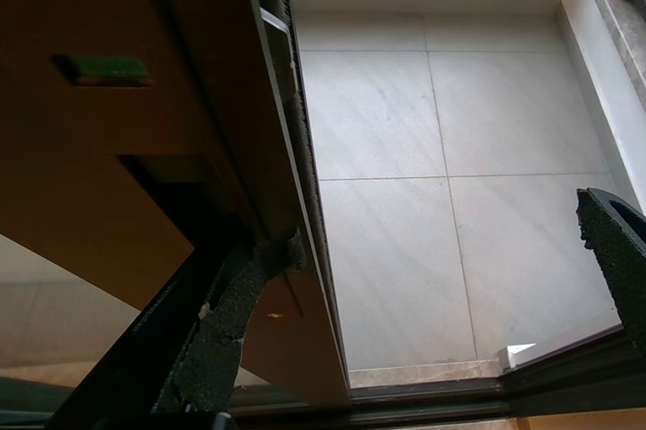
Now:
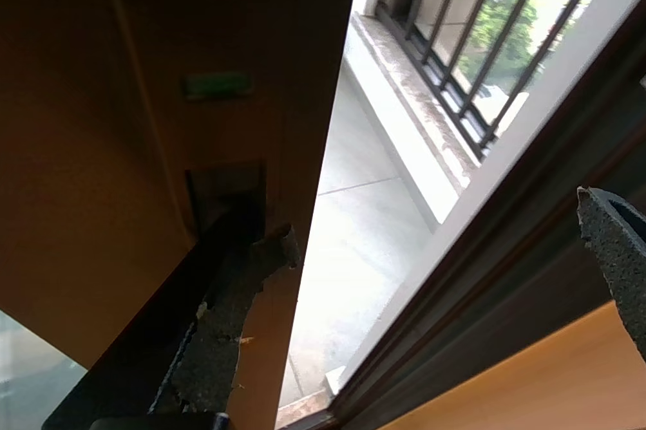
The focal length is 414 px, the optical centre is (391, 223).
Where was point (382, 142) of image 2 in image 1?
[599, 133]
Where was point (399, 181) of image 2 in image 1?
[609, 178]
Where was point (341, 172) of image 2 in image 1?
[550, 156]
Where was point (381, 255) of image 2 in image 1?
[576, 249]
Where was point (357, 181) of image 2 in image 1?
[563, 166]
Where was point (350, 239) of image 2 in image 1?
[547, 225]
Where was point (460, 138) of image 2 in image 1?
out of view
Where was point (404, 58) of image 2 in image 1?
out of view
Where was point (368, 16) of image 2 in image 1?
out of view
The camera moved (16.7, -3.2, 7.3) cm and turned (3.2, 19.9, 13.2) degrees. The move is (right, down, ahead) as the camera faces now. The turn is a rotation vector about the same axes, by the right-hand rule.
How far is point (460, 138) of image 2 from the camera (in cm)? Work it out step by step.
Same point in image 1: out of view, so can't triangulate
Depth by eye: about 139.3 cm
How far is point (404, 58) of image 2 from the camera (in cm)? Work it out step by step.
Same point in image 1: out of view, so can't triangulate
Depth by eye: about 151.9 cm
